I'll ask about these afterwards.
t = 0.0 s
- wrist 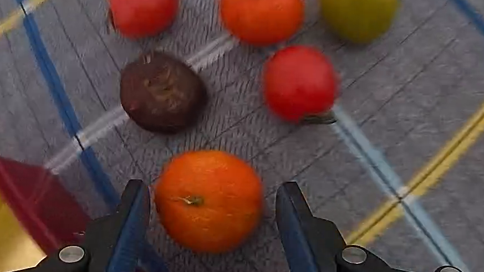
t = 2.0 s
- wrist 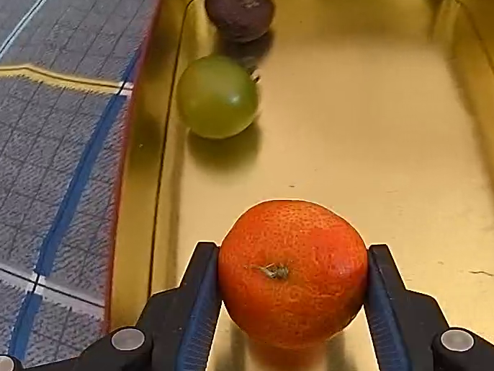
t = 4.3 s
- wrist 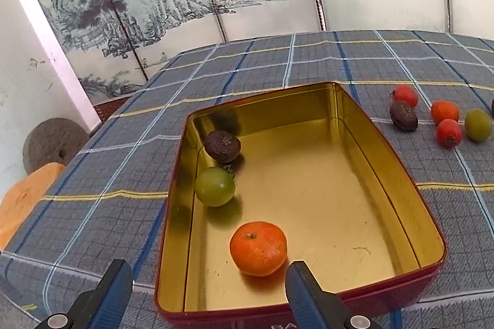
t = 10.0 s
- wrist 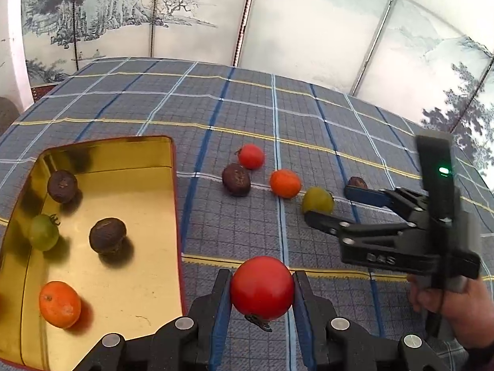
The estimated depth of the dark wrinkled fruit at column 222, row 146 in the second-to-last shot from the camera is 295 millimeters.
